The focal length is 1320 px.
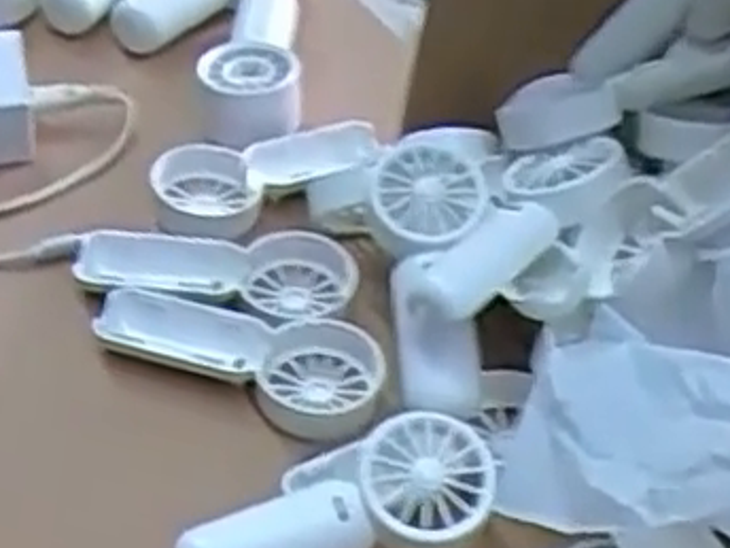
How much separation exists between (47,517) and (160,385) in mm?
65

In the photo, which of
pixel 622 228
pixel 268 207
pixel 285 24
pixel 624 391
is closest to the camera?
pixel 624 391

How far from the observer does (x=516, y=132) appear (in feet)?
1.781

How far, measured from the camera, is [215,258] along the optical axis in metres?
0.540

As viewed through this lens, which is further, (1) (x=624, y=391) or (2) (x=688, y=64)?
(2) (x=688, y=64)

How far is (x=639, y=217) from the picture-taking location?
1.610 feet

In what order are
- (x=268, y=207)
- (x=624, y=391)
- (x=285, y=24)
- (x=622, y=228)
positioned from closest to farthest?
(x=624, y=391) < (x=622, y=228) < (x=268, y=207) < (x=285, y=24)

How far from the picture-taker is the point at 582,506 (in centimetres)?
41.4

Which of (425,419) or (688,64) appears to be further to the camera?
(688,64)

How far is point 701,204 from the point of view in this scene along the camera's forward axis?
1.501ft

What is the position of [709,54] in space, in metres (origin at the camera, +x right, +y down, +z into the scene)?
(0.137, -0.087, 0.535)

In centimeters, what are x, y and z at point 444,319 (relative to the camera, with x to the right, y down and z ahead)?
(2.8, 1.6, 47.8)

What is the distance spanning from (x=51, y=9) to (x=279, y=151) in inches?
6.33

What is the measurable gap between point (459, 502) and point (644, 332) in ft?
0.284

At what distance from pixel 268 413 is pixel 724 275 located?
6.75 inches

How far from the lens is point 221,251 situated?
0.541 metres

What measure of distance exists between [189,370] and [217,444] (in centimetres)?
3.3

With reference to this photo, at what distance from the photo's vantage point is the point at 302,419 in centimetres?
49.5

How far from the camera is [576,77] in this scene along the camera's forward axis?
1.861 ft

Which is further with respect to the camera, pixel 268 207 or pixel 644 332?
pixel 268 207

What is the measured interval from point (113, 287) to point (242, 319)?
5.4cm

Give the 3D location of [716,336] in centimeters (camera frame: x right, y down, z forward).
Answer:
(11.3, 2.0, 43.7)

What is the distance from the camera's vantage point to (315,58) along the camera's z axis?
70.8 cm
